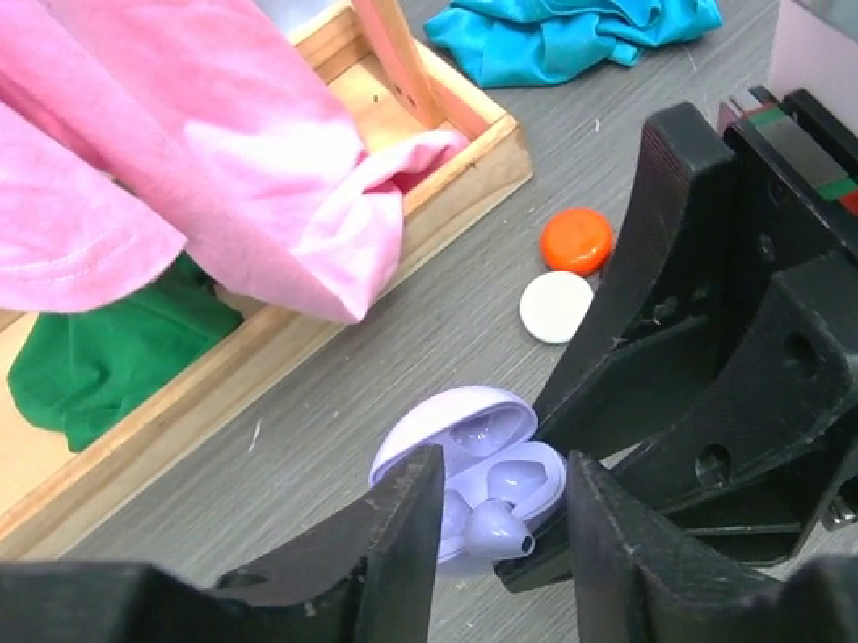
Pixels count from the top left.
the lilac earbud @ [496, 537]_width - 1.4 cm
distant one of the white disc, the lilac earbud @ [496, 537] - the white disc
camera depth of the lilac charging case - 16.5 cm
